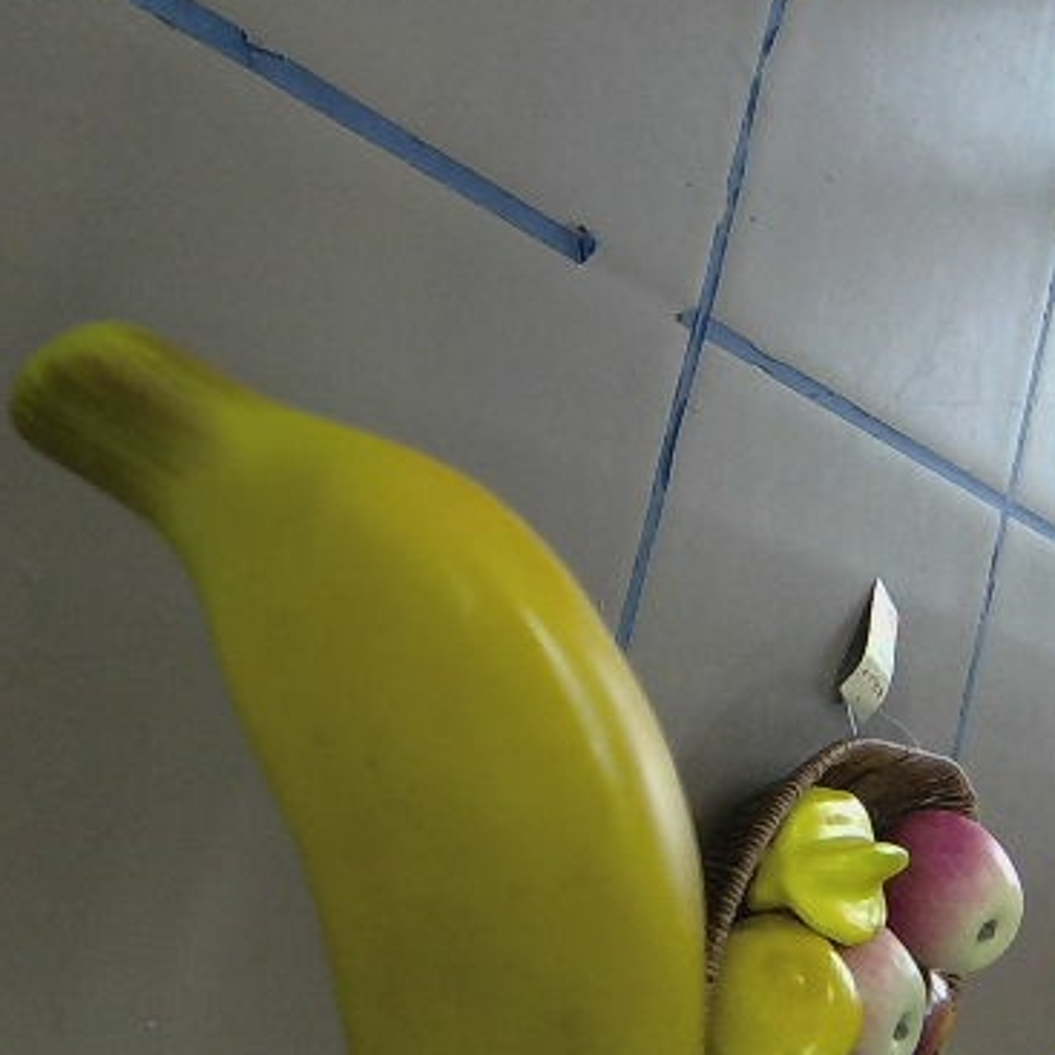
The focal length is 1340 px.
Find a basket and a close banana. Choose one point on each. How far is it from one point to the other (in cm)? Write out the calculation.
Basket: pixel (895, 780), depth: about 72.6 cm
Close banana: pixel (441, 708), depth: about 15.8 cm
Offset in the image plane: about 29.5 cm
Depth offset = 72.6 - 15.8 = 56.8 cm
Distance = sqrt(offset in the image plane^2 + depth offset^2) = sqrt(29.5^2 + 56.8^2) = 64.0 cm
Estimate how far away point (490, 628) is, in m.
0.16
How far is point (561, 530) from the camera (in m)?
0.54
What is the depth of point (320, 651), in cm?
16.5
